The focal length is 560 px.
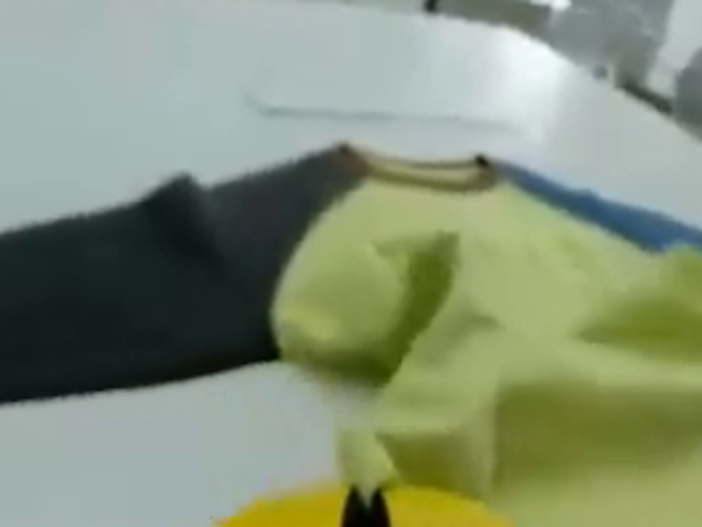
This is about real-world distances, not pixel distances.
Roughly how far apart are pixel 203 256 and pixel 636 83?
3994mm

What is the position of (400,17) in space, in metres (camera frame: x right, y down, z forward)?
(0.095, -0.477, 1.024)

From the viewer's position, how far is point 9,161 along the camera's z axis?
340 millimetres

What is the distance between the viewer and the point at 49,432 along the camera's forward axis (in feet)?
0.618

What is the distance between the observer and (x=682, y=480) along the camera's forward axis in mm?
194

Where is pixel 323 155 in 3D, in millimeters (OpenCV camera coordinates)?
(-21, -80, 418)

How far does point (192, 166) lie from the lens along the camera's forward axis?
1.244 feet

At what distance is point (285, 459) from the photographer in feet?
0.671

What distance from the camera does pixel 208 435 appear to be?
207mm

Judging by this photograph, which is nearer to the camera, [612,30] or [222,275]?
[222,275]

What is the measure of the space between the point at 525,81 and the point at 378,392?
69.9 cm

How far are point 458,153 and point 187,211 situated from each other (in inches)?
10.53

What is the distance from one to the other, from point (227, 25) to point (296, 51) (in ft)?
0.463

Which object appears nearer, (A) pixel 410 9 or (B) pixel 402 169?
(B) pixel 402 169

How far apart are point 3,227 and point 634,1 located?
15.366ft

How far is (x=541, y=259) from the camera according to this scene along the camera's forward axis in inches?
13.98

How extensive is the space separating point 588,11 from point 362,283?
2.745 m

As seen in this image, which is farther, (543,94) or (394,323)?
(543,94)

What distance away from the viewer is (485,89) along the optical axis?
0.707 metres

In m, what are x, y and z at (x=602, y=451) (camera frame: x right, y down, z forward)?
(0.096, 0.073, 0.194)

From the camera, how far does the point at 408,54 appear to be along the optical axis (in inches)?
30.14

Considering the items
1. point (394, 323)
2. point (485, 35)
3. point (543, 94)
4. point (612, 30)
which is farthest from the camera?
point (612, 30)

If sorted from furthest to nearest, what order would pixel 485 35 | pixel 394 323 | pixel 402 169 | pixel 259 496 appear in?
pixel 485 35 → pixel 402 169 → pixel 394 323 → pixel 259 496
